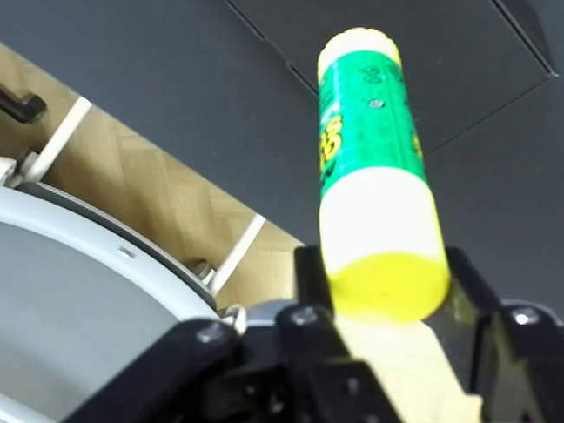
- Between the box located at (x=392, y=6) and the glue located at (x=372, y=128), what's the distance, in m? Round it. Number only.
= 0.15
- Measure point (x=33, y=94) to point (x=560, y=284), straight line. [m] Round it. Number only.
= 1.19
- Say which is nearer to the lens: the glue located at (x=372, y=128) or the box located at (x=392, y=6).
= glue
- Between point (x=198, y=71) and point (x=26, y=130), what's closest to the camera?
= point (x=198, y=71)
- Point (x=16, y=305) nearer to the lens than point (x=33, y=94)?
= yes
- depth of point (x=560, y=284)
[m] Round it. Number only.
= 0.49
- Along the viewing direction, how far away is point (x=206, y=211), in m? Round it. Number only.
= 1.52
